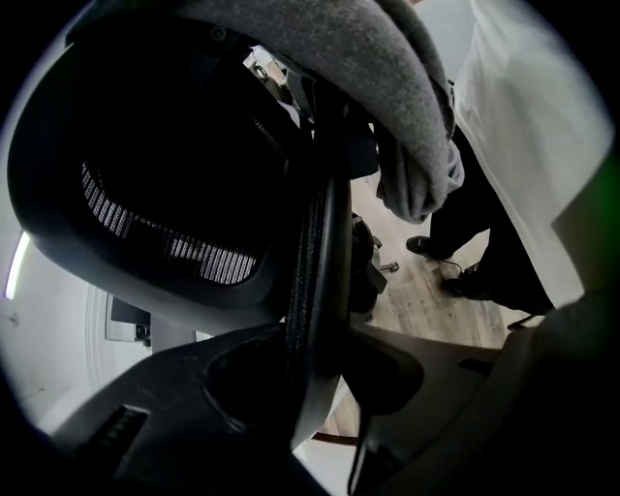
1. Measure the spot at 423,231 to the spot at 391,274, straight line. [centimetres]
41.2 centimetres
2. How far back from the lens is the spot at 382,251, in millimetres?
1058 millimetres
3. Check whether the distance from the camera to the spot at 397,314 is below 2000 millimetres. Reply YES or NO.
YES
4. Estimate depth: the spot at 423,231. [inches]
36.6 inches
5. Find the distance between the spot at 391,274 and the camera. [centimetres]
97.8 centimetres
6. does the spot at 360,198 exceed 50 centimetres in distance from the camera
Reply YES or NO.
YES
